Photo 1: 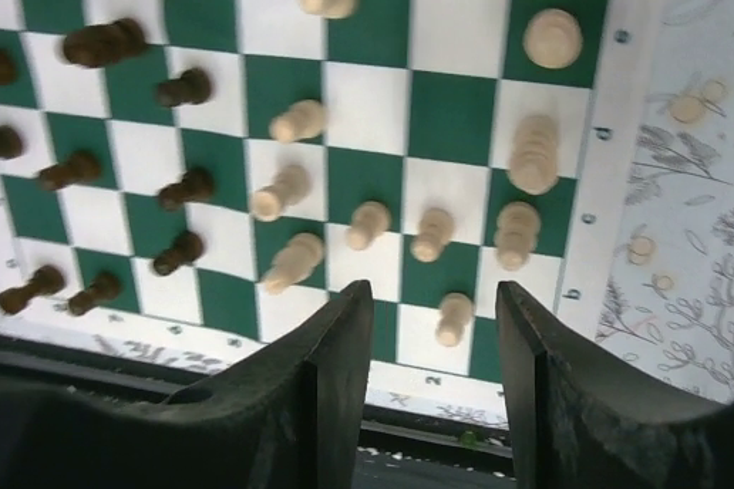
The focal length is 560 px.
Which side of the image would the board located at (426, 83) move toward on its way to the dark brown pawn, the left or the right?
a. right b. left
b. left
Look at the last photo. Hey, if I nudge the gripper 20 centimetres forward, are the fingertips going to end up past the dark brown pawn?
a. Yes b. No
a. Yes
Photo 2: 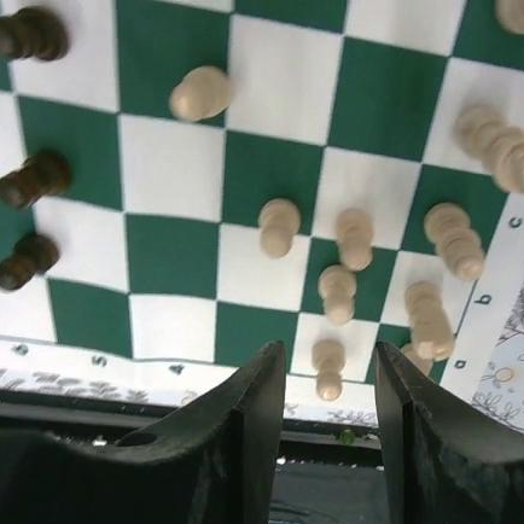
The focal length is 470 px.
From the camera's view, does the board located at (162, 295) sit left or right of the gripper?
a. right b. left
b. left
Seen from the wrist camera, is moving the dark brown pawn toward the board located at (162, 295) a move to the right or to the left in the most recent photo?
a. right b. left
a. right
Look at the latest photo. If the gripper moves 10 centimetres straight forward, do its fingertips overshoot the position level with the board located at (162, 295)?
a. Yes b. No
a. Yes
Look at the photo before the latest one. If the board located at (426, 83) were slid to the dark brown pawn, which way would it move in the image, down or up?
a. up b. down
b. down
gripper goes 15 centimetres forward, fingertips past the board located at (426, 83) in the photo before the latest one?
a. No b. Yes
b. Yes
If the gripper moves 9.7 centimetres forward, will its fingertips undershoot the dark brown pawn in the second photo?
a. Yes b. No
b. No
